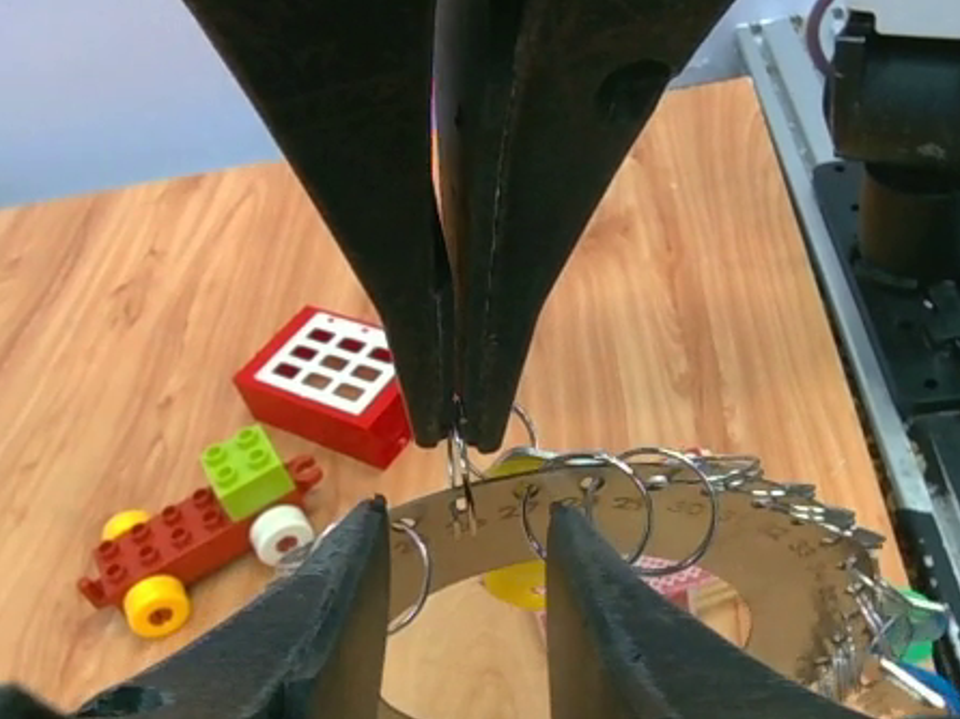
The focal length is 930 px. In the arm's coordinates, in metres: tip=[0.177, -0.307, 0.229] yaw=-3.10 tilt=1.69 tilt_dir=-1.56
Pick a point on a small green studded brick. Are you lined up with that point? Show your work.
Small green studded brick: pixel (248, 478)
Going straight down, the gripper lands at: (468, 522)
Offset right in the picture: about -0.147 m
Offset up in the picture: about 0.185 m
Picture right, in the arm's axes = (cos(yaw), sin(yaw)) = (cos(-3.10), sin(-3.10)) = (-0.999, -0.042)
Picture up, in the arm's axes = (-sin(yaw), cos(yaw)) = (0.042, -0.999)
Move = offset right * picture right + offset up * picture up = -0.147 * (-0.999, -0.042) + 0.185 * (0.042, -0.999) = (0.155, -0.179) m
New position = tip + move = (0.177, -0.307) + (0.155, -0.179) = (0.332, -0.486) m
Distance to move = sqrt(0.155^2 + (-0.179)^2) = 0.237 m
Lined up (within 0.02 m)? 0.237 >= 0.02, so no
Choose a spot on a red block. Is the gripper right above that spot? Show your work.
Red block: pixel (317, 384)
Going straight down, the gripper lands at: (468, 522)
Offset right in the picture: about -0.128 m
Offset up in the picture: about 0.254 m
Picture right, in the arm's axes = (cos(yaw), sin(yaw)) = (cos(-3.10), sin(-3.10)) = (-0.999, -0.042)
Picture up, in the arm's axes = (-sin(yaw), cos(yaw)) = (0.042, -0.999)
Move = offset right * picture right + offset up * picture up = -0.128 * (-0.999, -0.042) + 0.254 * (0.042, -0.999) = (0.139, -0.248) m
New position = tip + move = (0.177, -0.307) + (0.139, -0.248) = (0.316, -0.555) m
Distance to move = sqrt(0.139^2 + (-0.248)^2) = 0.284 m
Lined up (within 0.02 m)? 0.284 >= 0.02, so no
